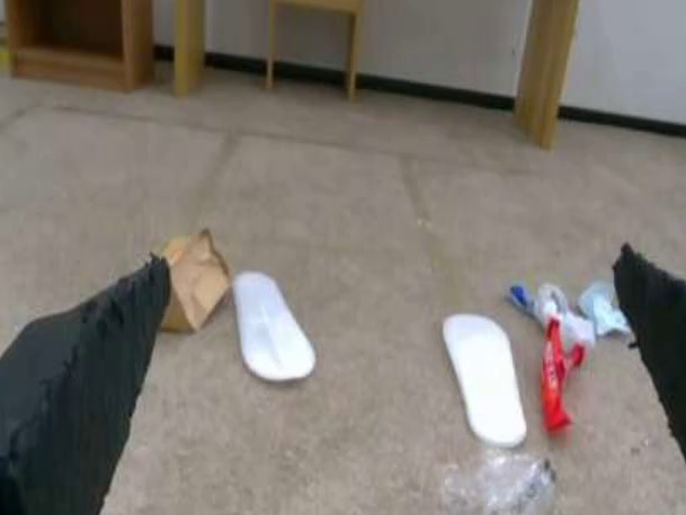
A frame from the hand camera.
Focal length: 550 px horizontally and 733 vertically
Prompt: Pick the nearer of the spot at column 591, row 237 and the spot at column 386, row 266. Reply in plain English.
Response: The spot at column 386, row 266 is nearer the lens.

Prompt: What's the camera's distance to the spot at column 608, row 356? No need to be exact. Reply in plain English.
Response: About 1.0m from the camera.

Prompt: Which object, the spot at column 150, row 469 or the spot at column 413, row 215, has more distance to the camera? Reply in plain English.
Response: The spot at column 413, row 215 is further away.

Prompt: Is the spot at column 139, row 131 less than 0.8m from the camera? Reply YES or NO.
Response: NO.

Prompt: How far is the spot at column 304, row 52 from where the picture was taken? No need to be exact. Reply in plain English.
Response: About 2.3m from the camera.

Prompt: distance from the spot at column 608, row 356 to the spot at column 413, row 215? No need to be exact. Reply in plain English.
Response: The distance is about 0.5m.

